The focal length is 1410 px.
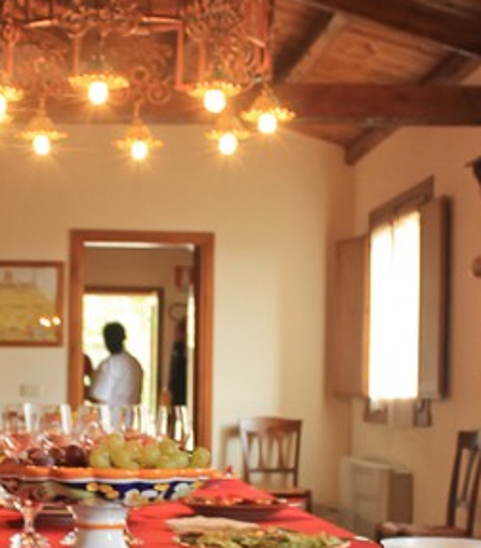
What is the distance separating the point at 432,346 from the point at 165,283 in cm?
623

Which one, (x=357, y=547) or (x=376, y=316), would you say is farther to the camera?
(x=376, y=316)

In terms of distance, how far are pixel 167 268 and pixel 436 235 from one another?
20.3 ft

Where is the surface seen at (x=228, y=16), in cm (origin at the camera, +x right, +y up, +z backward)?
(-3, 71, -390)

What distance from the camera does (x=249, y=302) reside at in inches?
352

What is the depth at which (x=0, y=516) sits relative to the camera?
3.23m

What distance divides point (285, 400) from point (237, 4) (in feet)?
17.4

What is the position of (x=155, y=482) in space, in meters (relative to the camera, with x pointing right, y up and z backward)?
(-0.12, -0.30, -2.04)

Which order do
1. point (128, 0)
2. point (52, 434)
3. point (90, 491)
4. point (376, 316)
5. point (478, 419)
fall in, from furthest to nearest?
1. point (376, 316)
2. point (478, 419)
3. point (128, 0)
4. point (52, 434)
5. point (90, 491)

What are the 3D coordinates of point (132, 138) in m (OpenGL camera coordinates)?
(-0.38, 0.48, -5.02)

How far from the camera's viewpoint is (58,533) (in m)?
2.88

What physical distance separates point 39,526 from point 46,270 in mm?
5789

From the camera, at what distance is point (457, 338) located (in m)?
6.82

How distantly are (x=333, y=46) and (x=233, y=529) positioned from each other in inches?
189

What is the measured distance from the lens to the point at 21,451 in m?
2.39

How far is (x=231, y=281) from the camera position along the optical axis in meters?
8.92

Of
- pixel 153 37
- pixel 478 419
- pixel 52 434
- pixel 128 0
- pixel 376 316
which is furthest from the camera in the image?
pixel 376 316

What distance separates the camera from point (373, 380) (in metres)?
8.61

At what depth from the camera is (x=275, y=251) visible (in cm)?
898

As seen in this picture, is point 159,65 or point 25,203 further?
point 25,203

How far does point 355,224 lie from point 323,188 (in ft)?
1.02

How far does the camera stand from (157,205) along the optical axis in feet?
28.9

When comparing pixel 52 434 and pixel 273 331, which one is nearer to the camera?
pixel 52 434
